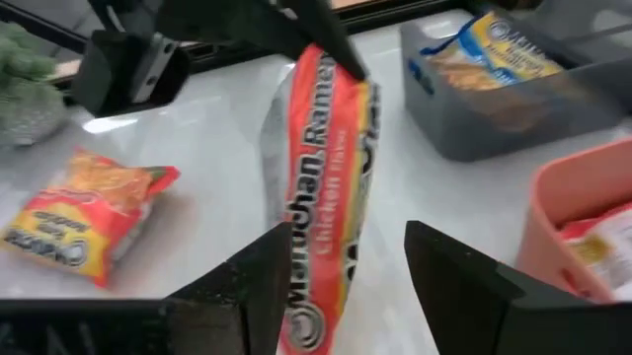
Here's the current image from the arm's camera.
Operator: I need to point straight at the noodle packet @ column 321, row 197. How much left/right, how much up/down? (in cm) Just the number. Use signs: + is right and up.
Robot: [-1, 1]
Operator: Give the along-axis distance from the fingertip plane to the noodle packet @ column 321, row 197. (in cm) Just the number.
Robot: 1
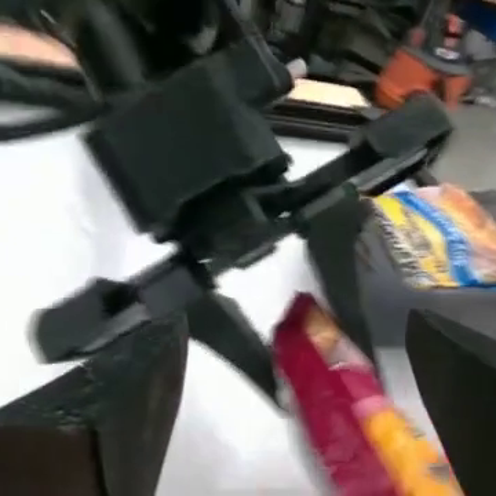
Operator: I need to point straight at the packet @ column 346, row 405. How much left/right, how much up/down? (in cm) Just the number. Count right and up as positive.
Robot: [2, -3]
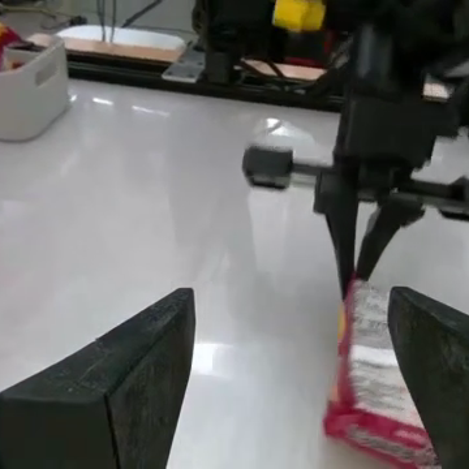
Operator: I need to point straight at the packet @ column 378, row 383. How much left/right, how much up/down? (in cm) Just the number. Positive means right and up.
Robot: [6, -10]
